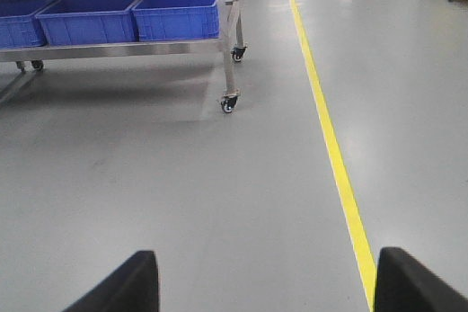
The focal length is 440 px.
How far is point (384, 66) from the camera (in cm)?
278.5
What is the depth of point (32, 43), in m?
2.263
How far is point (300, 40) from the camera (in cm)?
324.1
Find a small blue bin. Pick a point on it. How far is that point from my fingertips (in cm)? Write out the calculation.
Where the fingertips would meet: pixel (270, 278), depth ≈ 12.0 cm
Small blue bin: pixel (169, 15), depth ≈ 217.7 cm
Ahead = object depth - fingertip depth = 217.7 - 12.0 = 205.7 cm
Right of the fingertips ≈ -48.7 cm
Down from the fingertips ≈ -77.2 cm
Straight-line distance = √(ahead² + right² + down²) = √(205.7² + (-48.7)² + (-77.2)²) = 225.0 cm
